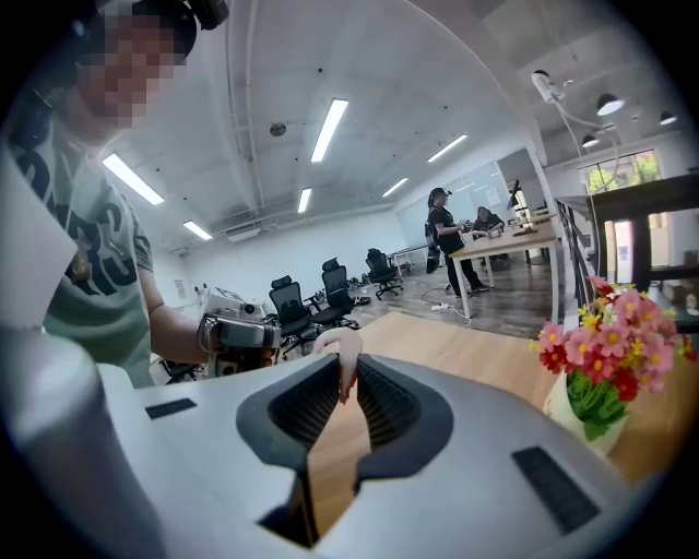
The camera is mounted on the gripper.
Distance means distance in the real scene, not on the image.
Checking: how far is the spot at (320, 283) from the spot at (422, 358)? Write numbers in words.
Answer:
Five hundred eighteen centimetres.
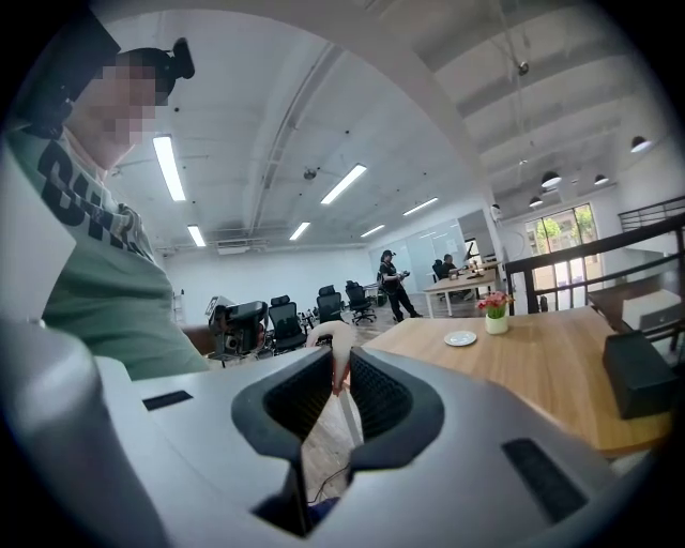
Checking: how far is the spot at (209, 208) from the plate located at (460, 338)? Write numbers in words.
Answer:
Four hundred sixty-six centimetres.
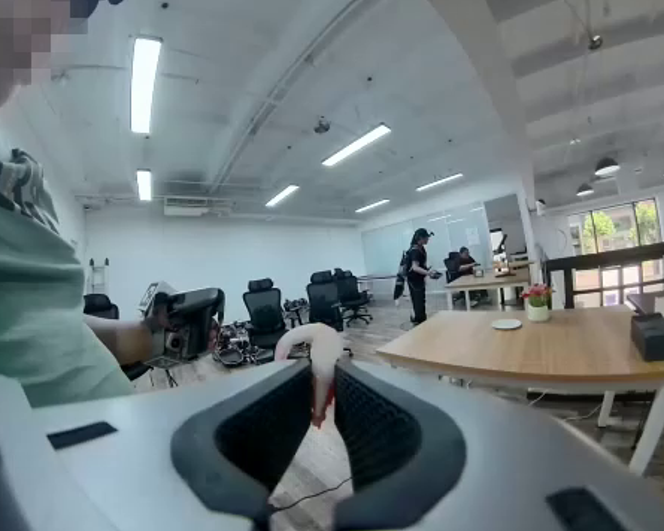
Checking: how far is the spot at (206, 199) from the spot at (167, 100)? Write numbers in words.
Answer:
Two hundred forty-seven centimetres.
